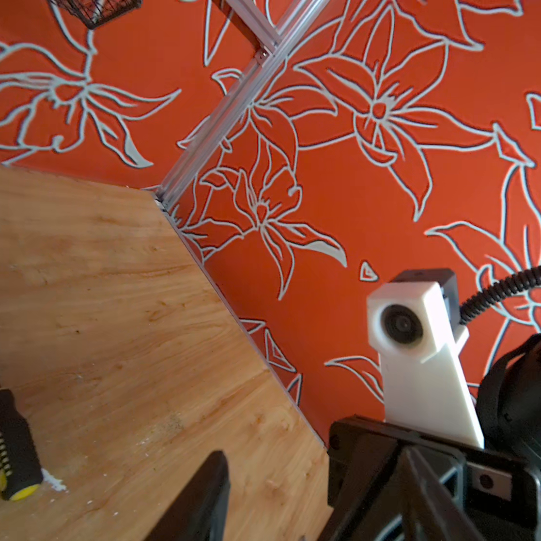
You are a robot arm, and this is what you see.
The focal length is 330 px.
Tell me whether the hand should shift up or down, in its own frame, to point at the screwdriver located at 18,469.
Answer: Down.
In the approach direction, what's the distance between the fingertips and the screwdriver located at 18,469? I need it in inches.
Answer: 4.6 in.
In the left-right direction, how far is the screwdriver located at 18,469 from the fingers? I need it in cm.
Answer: 24.2 cm to the left.
